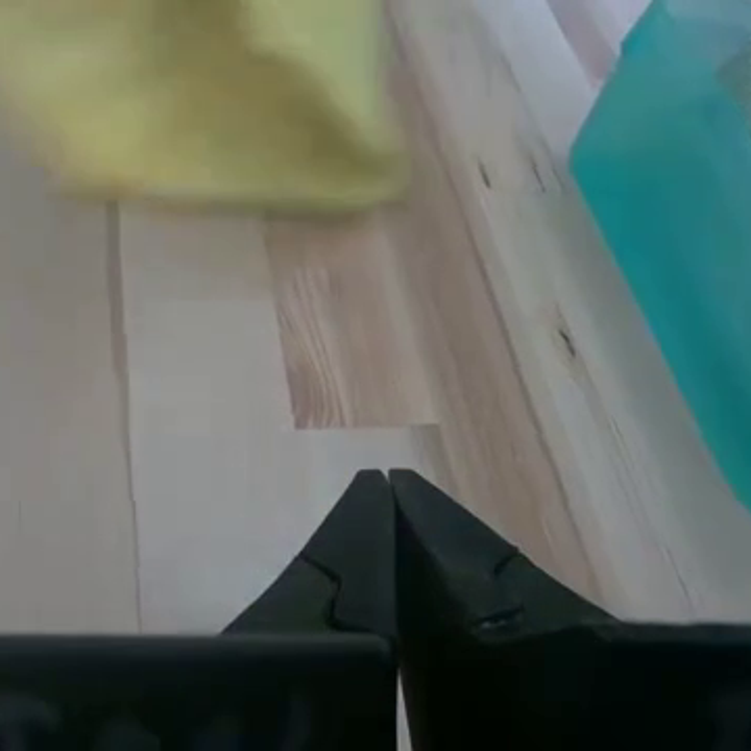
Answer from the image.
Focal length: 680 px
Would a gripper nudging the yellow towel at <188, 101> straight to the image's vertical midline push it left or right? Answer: right
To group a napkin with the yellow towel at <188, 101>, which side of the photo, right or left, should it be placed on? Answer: left
